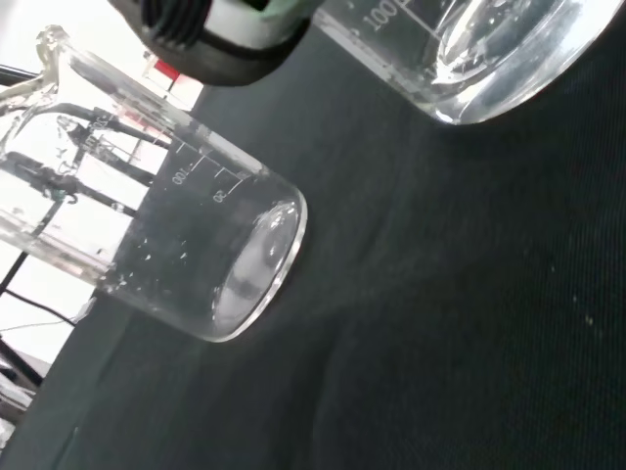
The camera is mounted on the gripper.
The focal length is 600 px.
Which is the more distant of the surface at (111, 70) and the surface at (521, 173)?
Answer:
the surface at (111, 70)
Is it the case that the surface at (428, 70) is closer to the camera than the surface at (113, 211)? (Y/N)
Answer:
Y
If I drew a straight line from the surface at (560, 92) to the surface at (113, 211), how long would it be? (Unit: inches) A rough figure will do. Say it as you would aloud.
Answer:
five inches
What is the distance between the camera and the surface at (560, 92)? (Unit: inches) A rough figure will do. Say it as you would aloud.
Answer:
five inches
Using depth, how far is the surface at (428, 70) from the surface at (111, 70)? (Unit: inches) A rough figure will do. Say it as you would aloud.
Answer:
four inches
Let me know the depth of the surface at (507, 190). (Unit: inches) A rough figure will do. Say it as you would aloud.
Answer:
five inches
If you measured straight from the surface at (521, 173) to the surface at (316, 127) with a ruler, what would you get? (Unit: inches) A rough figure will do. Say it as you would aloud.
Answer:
five inches
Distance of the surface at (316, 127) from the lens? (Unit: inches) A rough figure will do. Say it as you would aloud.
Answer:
ten inches
